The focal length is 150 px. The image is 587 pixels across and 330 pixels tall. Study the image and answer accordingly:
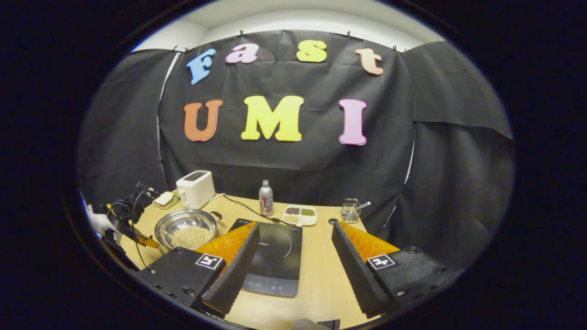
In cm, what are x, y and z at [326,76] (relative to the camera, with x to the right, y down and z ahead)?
(19.7, -62.0, 70.1)

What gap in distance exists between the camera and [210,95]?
749 mm

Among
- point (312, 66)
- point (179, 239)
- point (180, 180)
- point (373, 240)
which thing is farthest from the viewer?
point (312, 66)

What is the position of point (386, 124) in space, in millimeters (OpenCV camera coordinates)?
(552, -295, 716)

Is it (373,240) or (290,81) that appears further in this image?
(290,81)

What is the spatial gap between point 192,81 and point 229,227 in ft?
3.815

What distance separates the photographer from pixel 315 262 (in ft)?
1.297

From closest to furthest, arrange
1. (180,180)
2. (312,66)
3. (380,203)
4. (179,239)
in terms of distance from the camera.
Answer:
(179,239) → (180,180) → (312,66) → (380,203)

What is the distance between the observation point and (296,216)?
664 mm

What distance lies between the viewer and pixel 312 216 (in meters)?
0.656

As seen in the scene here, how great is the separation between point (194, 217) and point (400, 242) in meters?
1.232

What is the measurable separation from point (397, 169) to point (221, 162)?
1117mm

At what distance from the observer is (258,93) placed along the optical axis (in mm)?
745

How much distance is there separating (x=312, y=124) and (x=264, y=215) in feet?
1.922

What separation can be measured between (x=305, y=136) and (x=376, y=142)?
41.8cm

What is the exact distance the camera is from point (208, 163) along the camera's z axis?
85.6cm

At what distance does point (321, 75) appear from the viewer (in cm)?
70.3

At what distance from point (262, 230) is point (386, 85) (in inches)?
43.99

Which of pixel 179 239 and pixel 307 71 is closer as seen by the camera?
pixel 179 239

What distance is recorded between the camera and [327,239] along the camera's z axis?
511 mm

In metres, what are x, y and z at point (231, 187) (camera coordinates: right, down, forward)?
(-0.404, 0.144, 0.894)

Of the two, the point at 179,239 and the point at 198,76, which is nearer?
the point at 179,239

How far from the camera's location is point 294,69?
701mm
